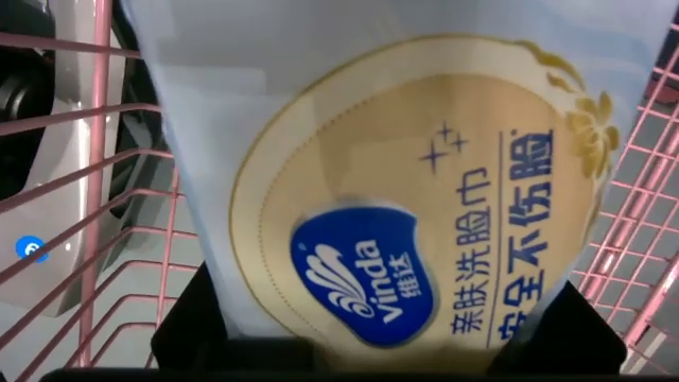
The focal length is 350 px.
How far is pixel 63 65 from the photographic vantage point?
1.585 feet

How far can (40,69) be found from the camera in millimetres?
552

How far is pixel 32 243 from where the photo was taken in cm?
55.9

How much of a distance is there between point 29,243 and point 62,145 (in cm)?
18.4

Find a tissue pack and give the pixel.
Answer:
(394, 192)

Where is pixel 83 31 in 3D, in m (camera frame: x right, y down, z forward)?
(-0.370, -0.234, 0.492)

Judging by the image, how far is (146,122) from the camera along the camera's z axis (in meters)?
0.566

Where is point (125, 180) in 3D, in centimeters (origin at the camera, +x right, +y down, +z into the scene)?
(-36.7, -2.0, 58.9)

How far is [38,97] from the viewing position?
0.551 meters

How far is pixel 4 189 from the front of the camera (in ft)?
1.731

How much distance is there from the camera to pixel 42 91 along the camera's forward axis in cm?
55.4

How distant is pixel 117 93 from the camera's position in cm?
51.9
